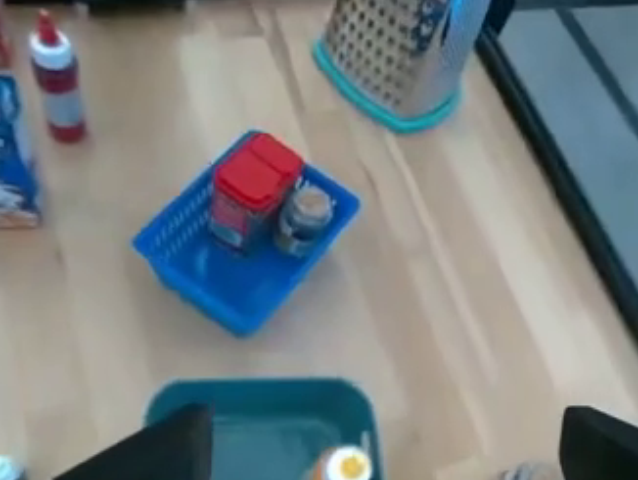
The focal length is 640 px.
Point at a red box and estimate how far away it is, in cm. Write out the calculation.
Location: (261, 169)
Edges: (215, 233), (279, 141)
Size in the image = √((279 - 215)² + (233 - 141)²) = 112 px
Physical size ≈ 8.9 cm
Distance from the camera = focal length · physical size / size in the image = 640 · 8.9 / 112 = 50.9 cm
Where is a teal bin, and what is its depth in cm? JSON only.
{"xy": [286, 418], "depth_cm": 48.6}
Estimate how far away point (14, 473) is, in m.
0.406
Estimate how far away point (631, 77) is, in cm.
212.2
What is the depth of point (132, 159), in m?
0.562
